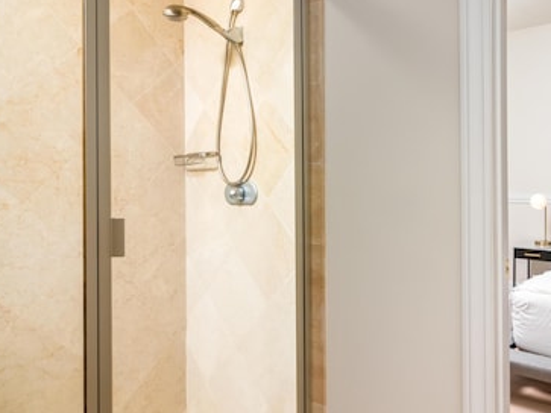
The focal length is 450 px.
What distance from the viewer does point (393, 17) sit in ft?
4.60

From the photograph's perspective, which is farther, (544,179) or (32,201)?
(544,179)

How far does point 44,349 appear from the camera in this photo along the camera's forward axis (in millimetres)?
1802

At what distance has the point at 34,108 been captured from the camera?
1.79 metres

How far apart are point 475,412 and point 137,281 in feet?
3.75

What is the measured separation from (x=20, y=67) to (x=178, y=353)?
1201mm

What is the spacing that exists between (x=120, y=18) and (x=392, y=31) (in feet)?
2.73

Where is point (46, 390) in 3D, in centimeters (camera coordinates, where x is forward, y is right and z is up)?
(180, -81, -67)

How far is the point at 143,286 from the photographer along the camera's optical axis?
1628 mm

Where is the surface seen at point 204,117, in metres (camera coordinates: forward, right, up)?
(1.71, -0.25, 0.33)

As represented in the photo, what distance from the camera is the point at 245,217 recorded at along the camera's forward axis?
1.79m

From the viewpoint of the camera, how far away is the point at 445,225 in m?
1.30

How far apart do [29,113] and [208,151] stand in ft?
2.19

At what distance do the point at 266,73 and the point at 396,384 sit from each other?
1.22 m

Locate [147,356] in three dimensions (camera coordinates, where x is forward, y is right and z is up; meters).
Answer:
(1.66, -0.43, -0.52)

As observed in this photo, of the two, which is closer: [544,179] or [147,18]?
[147,18]

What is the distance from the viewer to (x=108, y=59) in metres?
1.30

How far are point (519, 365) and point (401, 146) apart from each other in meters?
1.65

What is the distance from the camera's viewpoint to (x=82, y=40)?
1.27 m

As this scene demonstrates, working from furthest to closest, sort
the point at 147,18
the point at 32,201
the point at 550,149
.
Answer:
1. the point at 550,149
2. the point at 32,201
3. the point at 147,18

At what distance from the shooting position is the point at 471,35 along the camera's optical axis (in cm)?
120

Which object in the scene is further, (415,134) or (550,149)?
(550,149)

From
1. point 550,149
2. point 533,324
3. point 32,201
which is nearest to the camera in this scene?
point 32,201
